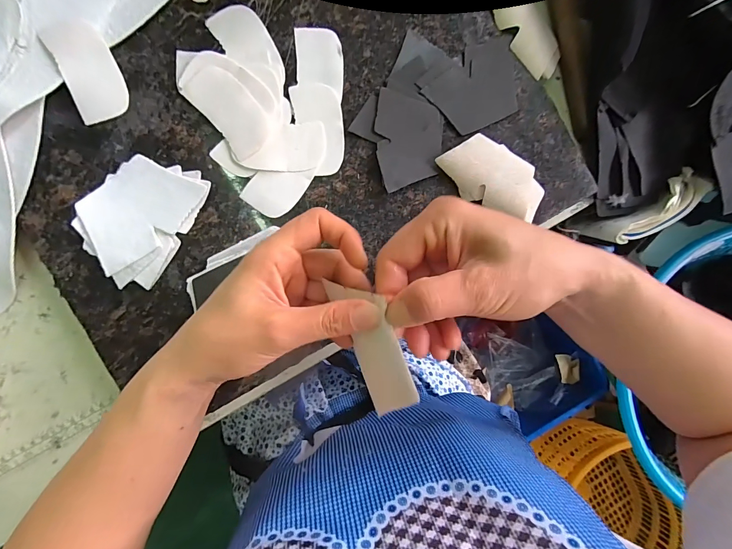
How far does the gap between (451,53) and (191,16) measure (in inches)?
9.73

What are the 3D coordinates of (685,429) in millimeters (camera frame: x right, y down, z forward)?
(237, 115, 257)

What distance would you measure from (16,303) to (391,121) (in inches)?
15.64

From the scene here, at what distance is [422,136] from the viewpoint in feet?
1.10

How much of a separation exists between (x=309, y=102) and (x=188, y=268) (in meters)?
0.19

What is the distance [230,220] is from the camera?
1.066ft

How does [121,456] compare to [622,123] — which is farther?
[622,123]

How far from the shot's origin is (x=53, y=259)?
1.020 feet

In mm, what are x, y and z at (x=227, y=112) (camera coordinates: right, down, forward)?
(-128, -150, 319)

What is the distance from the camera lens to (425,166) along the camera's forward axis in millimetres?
335

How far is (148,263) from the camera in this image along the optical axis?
1.015 ft

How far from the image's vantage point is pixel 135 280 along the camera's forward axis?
0.31m

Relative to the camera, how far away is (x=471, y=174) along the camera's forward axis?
1.088 feet

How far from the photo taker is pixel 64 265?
0.31 m

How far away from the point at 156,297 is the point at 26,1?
27.0cm

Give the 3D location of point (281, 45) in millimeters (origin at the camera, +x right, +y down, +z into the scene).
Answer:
(-80, -217, 327)

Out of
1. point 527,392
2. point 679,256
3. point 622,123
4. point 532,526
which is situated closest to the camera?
point 532,526

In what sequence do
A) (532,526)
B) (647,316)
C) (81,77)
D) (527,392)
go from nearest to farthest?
(532,526) → (647,316) → (81,77) → (527,392)

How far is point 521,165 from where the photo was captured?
33.9cm

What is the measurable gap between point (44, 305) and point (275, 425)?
26.0 cm

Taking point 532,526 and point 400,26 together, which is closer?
point 532,526

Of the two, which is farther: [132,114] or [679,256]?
[679,256]

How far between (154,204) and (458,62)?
0.32m
